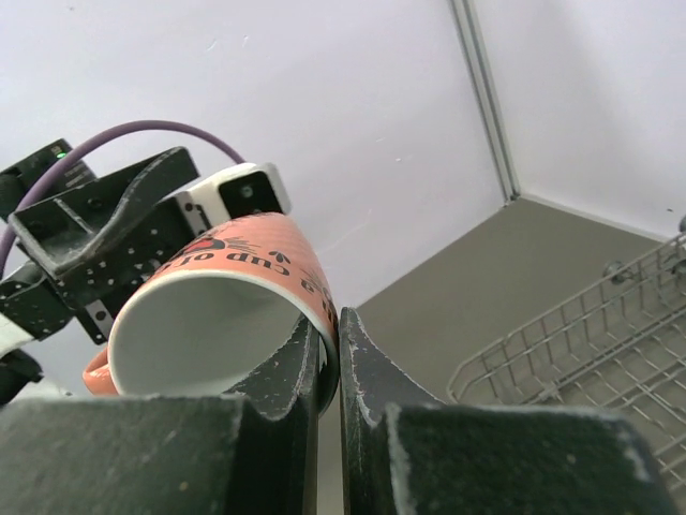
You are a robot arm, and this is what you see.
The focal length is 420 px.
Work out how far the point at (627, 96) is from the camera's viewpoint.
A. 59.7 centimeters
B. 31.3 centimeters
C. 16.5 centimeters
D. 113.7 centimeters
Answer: A
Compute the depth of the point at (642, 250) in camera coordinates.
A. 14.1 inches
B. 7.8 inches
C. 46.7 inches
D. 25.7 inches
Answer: D
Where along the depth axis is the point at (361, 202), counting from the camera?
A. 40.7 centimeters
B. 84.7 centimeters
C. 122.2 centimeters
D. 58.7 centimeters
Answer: B
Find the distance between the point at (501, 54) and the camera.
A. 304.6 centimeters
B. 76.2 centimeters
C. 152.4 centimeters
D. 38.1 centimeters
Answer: B
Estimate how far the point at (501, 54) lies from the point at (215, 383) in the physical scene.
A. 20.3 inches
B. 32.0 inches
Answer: B
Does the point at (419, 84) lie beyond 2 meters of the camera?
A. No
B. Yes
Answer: A
